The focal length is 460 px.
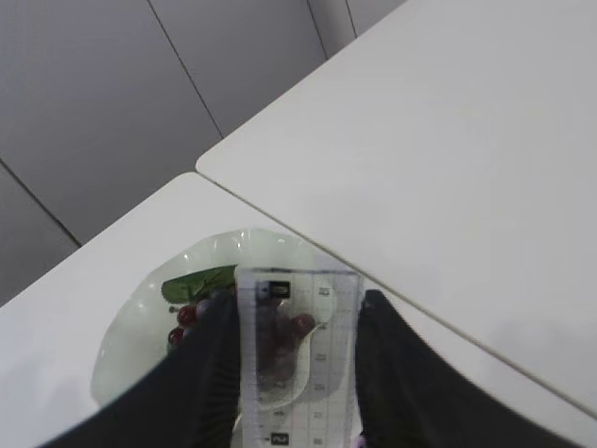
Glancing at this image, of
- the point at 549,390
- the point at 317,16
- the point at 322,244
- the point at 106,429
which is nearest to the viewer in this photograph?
the point at 106,429

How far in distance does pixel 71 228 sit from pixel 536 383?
0.991m

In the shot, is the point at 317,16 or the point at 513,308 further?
the point at 317,16

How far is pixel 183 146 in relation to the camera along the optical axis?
116.5 centimetres

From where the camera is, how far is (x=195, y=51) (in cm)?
110.8

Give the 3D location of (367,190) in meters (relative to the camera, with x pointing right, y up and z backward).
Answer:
(0.083, 0.040, -0.552)

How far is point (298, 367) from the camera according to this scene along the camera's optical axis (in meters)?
0.126

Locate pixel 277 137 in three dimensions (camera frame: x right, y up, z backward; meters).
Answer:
(-0.034, 0.137, -0.726)

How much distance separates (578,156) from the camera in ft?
1.541

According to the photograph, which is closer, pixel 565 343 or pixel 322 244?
pixel 565 343

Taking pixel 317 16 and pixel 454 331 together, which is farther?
pixel 317 16

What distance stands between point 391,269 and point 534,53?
0.406 metres

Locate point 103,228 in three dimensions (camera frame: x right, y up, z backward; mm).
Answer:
(-457, -9, -1096)

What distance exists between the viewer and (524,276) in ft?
1.298

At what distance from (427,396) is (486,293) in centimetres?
35.4

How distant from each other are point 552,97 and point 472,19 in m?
0.295

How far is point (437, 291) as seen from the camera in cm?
41.6

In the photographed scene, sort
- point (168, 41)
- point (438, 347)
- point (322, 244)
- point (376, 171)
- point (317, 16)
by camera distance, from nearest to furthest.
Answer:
point (438, 347), point (322, 244), point (376, 171), point (168, 41), point (317, 16)

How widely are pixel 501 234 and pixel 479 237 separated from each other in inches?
0.75

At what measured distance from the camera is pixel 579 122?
1.652ft

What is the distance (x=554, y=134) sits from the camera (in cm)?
50.5

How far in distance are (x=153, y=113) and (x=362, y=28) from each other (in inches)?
22.89

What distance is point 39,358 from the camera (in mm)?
551
